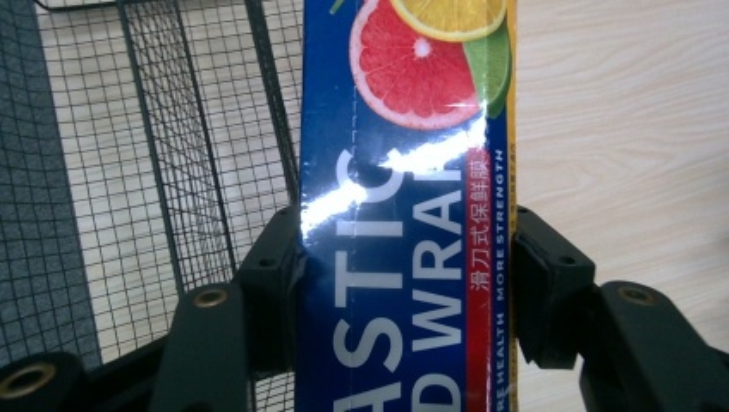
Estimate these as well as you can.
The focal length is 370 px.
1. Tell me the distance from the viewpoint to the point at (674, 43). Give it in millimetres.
About 426 millimetres.
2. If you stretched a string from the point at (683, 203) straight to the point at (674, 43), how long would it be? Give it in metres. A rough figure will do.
About 0.18 metres.
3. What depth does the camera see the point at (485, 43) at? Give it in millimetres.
About 82 millimetres.
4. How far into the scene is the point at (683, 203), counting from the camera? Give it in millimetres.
About 414 millimetres.
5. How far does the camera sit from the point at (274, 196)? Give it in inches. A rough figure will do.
About 14 inches.
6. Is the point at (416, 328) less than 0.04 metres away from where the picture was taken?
No.
